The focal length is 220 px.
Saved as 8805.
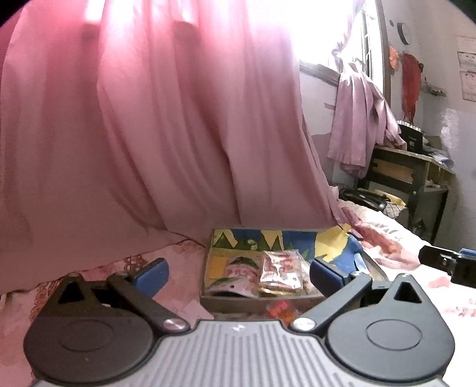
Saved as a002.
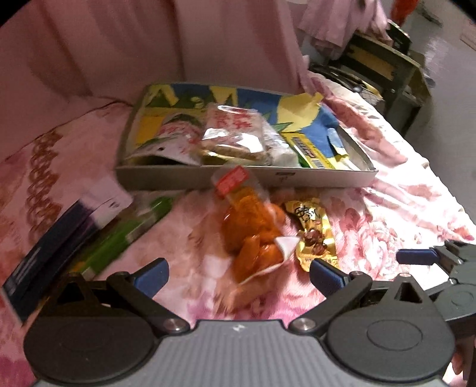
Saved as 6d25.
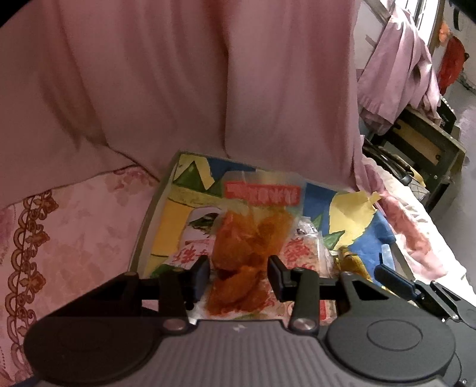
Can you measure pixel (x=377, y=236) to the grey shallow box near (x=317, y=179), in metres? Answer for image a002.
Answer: 0.125
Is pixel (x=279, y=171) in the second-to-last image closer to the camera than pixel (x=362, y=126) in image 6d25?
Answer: Yes
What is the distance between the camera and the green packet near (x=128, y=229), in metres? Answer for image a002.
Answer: 0.183
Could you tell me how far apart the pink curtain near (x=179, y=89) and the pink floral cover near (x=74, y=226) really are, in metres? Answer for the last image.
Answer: 0.263
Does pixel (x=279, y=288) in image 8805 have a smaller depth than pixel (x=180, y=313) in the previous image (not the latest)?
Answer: No
